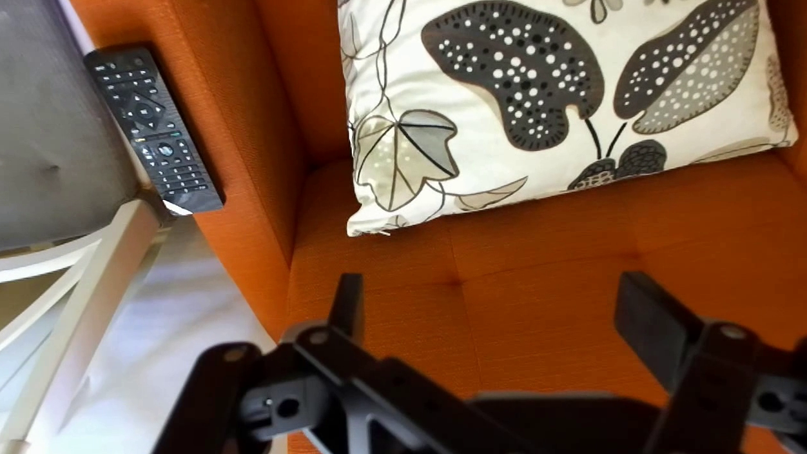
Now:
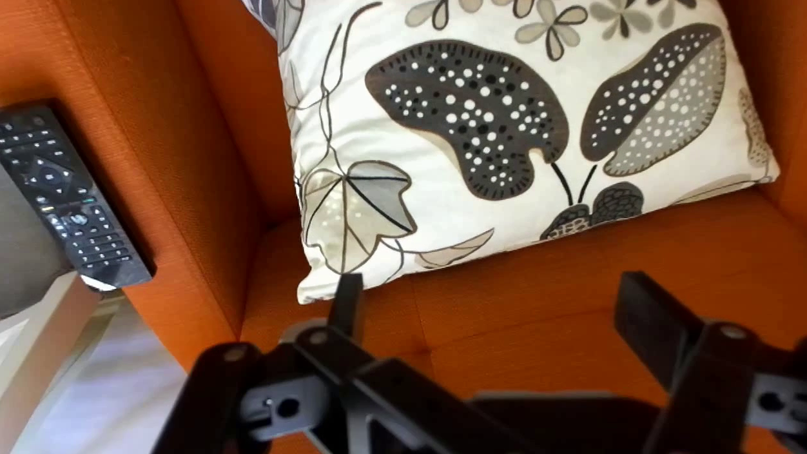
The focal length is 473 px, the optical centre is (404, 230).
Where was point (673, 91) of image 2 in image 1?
[705, 56]
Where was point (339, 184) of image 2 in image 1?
[391, 130]
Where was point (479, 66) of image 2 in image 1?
[527, 25]
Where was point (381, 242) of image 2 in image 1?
[426, 184]
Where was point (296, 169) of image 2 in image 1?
[350, 115]
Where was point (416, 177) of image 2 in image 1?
[461, 127]
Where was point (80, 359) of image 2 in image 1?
[137, 281]
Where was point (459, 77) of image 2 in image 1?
[508, 35]
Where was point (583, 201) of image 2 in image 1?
[610, 156]
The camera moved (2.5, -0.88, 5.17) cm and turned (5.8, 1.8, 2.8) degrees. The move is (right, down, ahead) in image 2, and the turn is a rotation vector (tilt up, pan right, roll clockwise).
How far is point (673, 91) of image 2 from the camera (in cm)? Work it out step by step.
Same point in image 1: (705, 56)
Lens distortion: small
Without the rotation = (705, 56) rotated by (-5.8, -1.8, -2.8) degrees = (668, 98)
Shift in y = 98 - 91 = 7 px, too small to triangulate
Depth by eye: about 36.5 cm
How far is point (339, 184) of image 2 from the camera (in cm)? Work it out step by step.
Same point in image 1: (391, 130)
Lens distortion: small
Without the rotation = (391, 130) rotated by (-5.8, -1.8, -2.8) degrees = (373, 180)
Shift in x = 373 - 339 = 34 px
Pixels from centre = 373 - 404 = -31 px
Depth = (focal length * move right - pixels from centre * move ahead) / shift = (473 * 2.5 - (-31) * 5.17) / 34 = (1182.5 - (-160.27)) / 34 = 1342.77 / 34 = 39.5 cm
